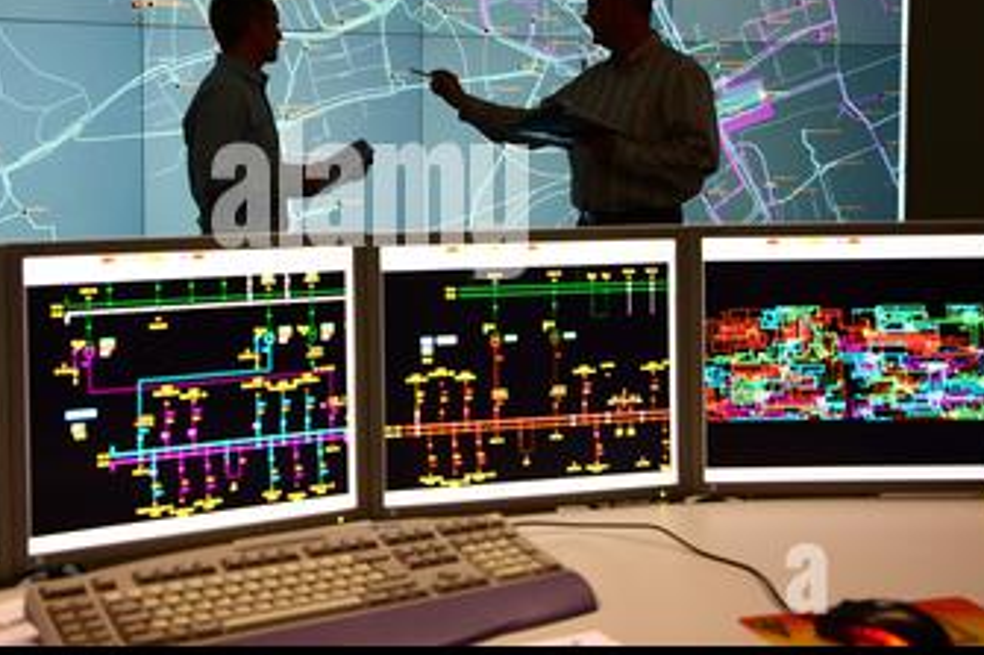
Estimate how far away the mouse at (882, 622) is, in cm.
123.5
